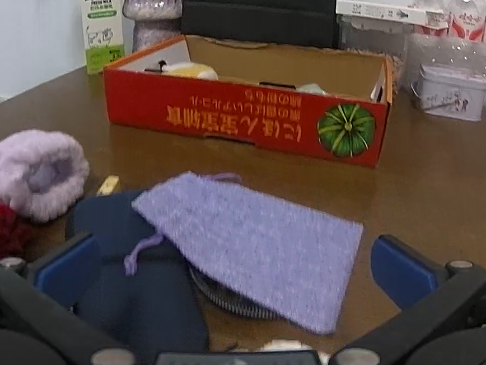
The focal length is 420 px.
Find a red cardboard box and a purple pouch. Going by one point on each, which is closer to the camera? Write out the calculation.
Red cardboard box: at (256, 105), depth ≈ 42.9 cm
Purple pouch: at (278, 252), depth ≈ 26.0 cm
Compare the depths: 26.0 < 42.9
Closer: purple pouch
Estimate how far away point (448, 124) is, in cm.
53.8
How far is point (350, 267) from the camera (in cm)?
26.1
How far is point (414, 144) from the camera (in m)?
0.470
